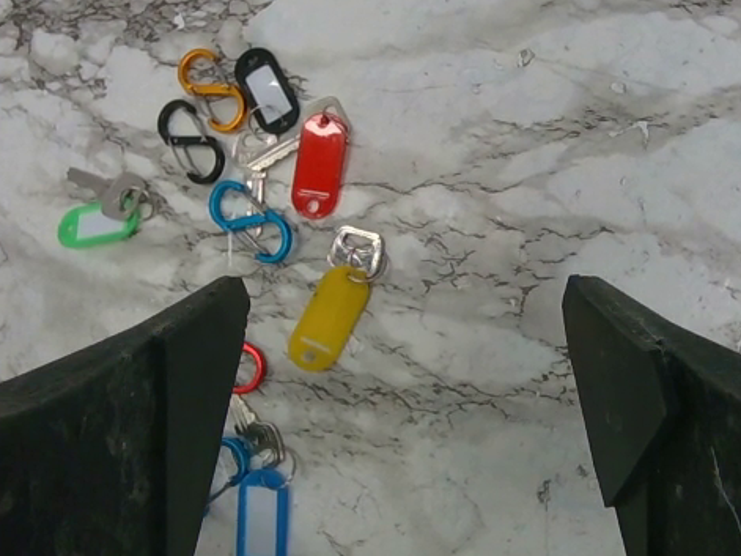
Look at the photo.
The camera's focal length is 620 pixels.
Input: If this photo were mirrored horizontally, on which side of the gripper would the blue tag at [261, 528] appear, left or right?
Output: right
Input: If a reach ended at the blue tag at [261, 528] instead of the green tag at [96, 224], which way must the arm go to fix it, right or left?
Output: left
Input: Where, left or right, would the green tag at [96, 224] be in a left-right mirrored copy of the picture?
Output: right
